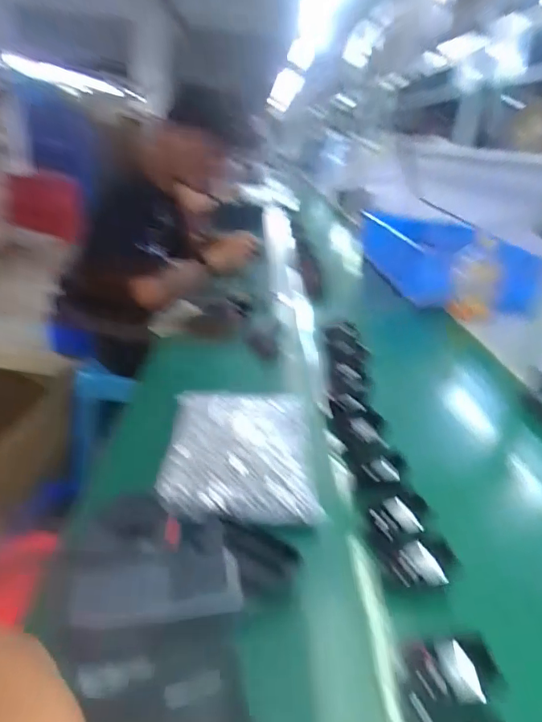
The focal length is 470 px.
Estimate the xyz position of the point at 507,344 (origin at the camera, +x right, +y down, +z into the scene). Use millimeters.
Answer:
(615, -43, 1223)

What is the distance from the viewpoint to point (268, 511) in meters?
0.492

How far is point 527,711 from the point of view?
2.578ft

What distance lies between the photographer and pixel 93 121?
52.75 inches

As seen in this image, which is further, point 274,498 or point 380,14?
point 380,14

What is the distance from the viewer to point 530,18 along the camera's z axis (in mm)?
2080

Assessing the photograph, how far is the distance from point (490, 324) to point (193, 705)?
3.741ft

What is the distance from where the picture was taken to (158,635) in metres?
0.375

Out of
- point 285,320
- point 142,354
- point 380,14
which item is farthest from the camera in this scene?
point 380,14

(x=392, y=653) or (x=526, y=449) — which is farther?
(x=526, y=449)

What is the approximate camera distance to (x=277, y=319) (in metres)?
1.112

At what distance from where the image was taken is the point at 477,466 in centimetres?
107.1

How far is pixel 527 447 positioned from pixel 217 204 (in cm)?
169.8

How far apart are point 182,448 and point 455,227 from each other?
152.3 centimetres

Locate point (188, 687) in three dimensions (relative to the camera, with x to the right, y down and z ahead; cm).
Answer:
(-6.2, 24.6, 35.3)

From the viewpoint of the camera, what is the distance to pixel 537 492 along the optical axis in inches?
37.51

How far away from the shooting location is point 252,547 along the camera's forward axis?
0.472 metres

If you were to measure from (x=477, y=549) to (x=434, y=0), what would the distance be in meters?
2.004

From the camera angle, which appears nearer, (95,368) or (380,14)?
(95,368)

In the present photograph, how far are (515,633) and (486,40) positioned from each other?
8.191ft

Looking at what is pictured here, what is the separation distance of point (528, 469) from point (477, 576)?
0.252 m

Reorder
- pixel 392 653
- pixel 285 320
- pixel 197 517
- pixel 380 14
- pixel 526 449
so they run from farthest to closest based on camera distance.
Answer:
pixel 380 14
pixel 285 320
pixel 526 449
pixel 197 517
pixel 392 653

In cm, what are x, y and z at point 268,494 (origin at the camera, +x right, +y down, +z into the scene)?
(-0.2, 14.2, 50.3)
